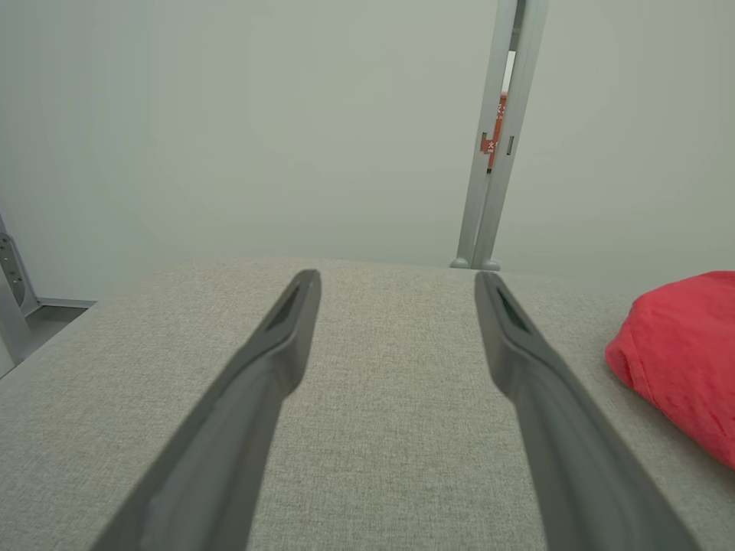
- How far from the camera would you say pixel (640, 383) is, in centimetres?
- 26.1 centimetres
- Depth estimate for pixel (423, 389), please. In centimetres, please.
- 28.4 centimetres
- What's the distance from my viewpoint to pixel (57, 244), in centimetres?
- 82.7 centimetres
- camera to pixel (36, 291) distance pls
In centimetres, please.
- 88.9 centimetres
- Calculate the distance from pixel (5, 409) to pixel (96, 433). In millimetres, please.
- 88 millimetres
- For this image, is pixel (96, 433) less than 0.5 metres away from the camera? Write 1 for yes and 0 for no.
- 1
